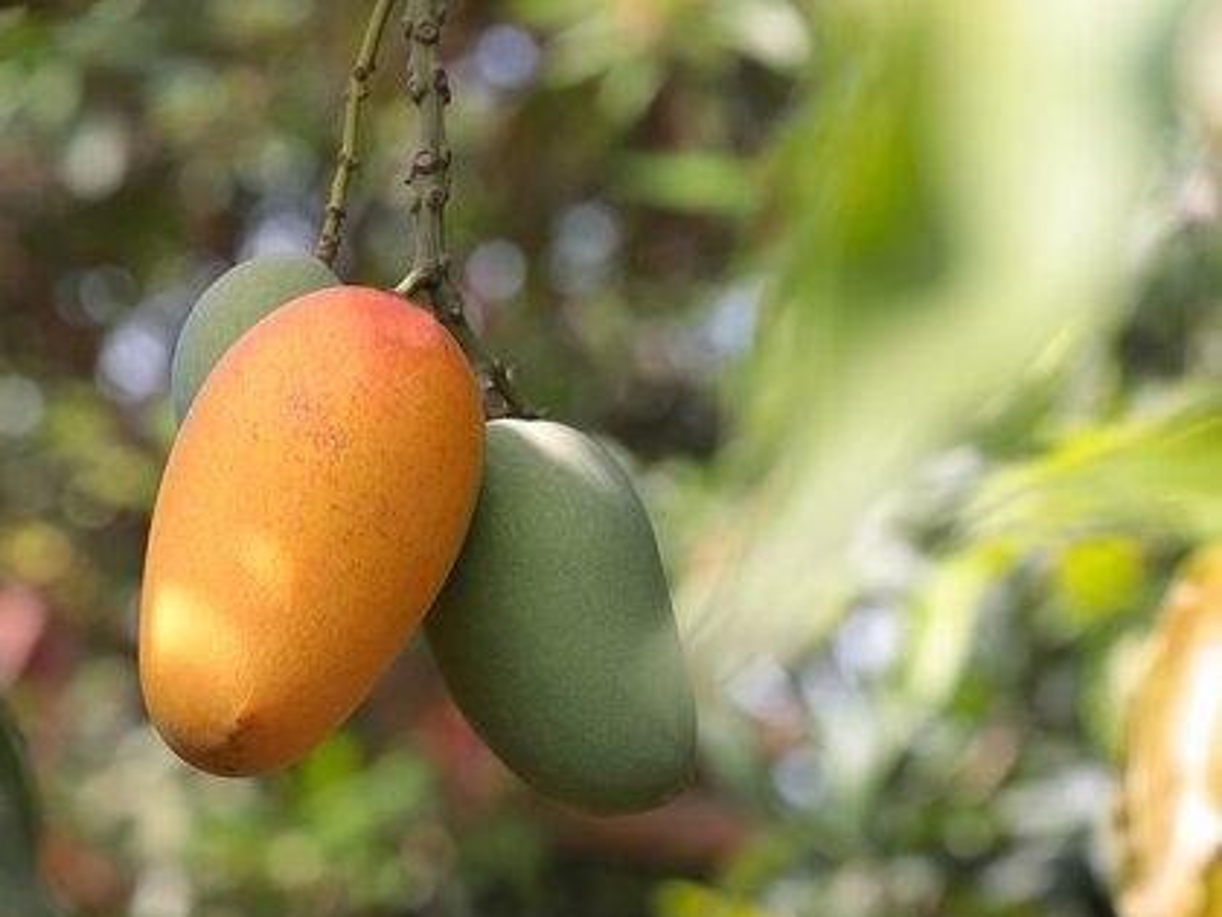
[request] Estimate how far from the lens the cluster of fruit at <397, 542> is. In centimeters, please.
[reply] 65.6 centimeters
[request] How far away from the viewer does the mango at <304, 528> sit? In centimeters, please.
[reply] 64.8 centimeters
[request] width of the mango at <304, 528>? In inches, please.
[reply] 2.7 inches
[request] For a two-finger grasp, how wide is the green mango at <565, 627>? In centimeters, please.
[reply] 6.2 centimeters
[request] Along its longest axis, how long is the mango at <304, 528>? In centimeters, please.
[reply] 12.1 centimeters
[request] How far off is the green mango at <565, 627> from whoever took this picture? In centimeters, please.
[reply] 70.7 centimeters
